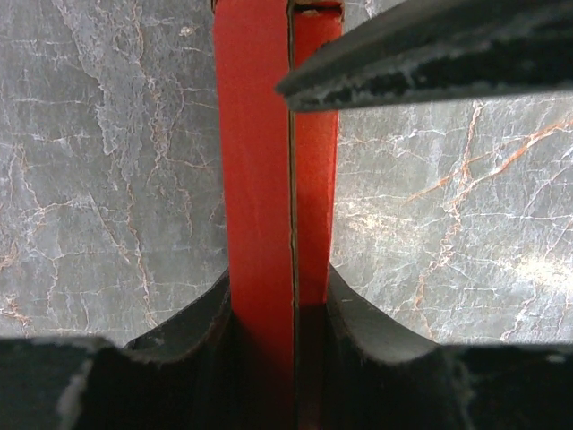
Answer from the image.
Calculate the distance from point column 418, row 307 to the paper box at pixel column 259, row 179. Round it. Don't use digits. fourteen centimetres
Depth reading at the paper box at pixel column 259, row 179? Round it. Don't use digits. nine centimetres
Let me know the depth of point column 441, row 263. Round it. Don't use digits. eighteen centimetres
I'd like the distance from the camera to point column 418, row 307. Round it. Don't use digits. nineteen centimetres
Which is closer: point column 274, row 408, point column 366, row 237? point column 274, row 408
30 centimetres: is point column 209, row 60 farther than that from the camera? no
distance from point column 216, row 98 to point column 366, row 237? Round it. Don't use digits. nine centimetres
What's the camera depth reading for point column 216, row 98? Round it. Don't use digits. fifteen centimetres
